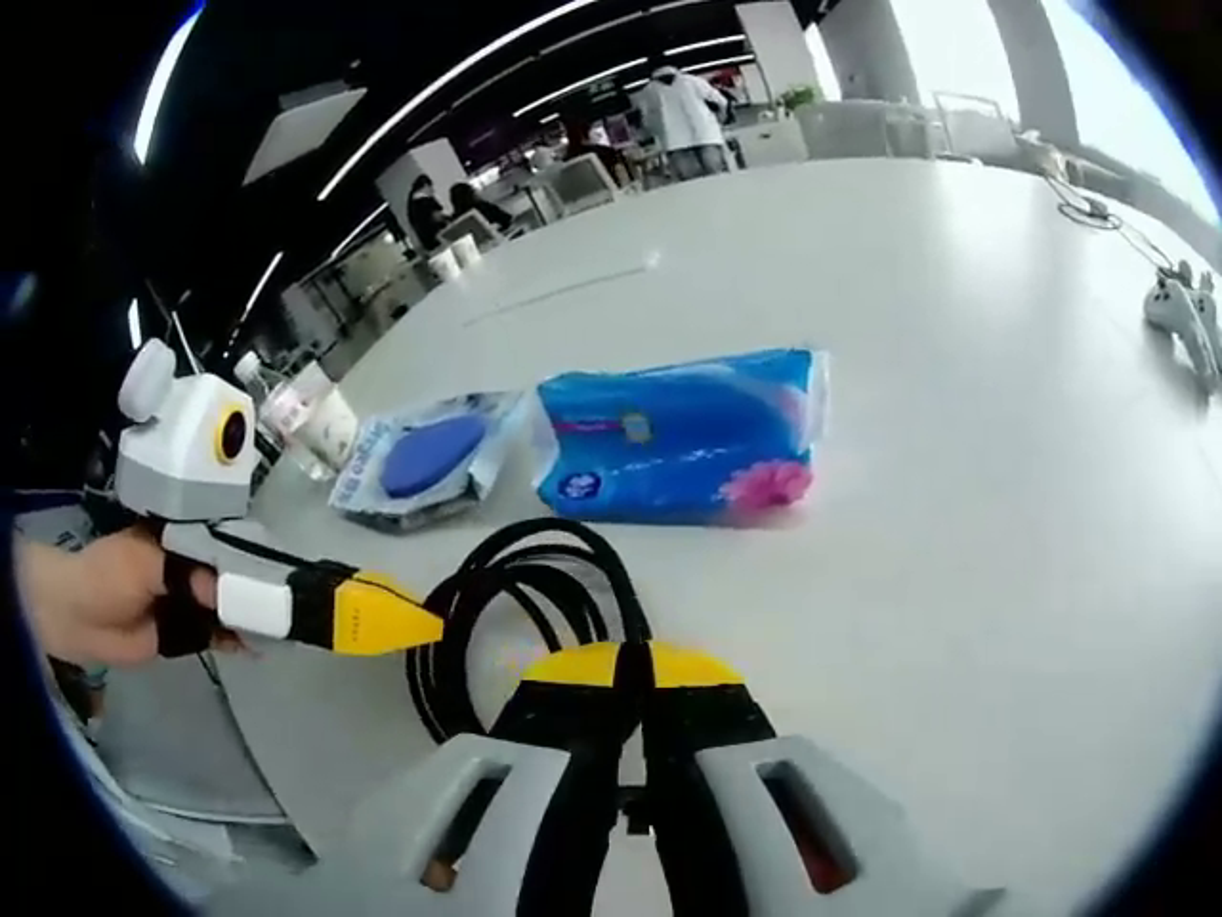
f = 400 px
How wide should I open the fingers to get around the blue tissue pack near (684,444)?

0.07 m

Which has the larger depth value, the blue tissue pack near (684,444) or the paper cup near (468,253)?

The paper cup

